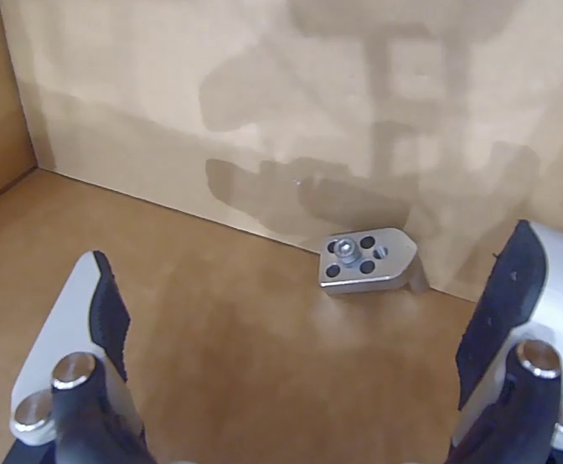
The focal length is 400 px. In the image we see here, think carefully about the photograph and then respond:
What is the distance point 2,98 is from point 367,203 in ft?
0.524

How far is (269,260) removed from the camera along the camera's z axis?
0.187 meters

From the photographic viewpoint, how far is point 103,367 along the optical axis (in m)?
0.082

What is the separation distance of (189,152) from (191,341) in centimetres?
7.9

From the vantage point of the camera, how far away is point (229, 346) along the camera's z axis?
154mm

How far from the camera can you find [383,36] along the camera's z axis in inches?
4.99

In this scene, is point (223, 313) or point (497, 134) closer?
point (497, 134)

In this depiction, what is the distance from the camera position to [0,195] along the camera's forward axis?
188mm

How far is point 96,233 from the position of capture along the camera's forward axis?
182mm

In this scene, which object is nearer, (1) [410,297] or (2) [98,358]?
(2) [98,358]

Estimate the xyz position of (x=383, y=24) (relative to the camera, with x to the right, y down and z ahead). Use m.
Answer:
(0.031, -0.065, 0.125)

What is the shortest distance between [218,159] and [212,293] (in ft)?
0.186

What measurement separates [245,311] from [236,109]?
0.081m

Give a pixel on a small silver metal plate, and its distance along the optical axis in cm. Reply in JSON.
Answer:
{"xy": [366, 263], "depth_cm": 16.7}

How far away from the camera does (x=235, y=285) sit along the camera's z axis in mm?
175

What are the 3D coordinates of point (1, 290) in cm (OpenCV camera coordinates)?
(-10.6, 2.2, 15.5)

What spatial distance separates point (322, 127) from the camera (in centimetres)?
15.2

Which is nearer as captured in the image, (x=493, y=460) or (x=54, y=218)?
(x=493, y=460)
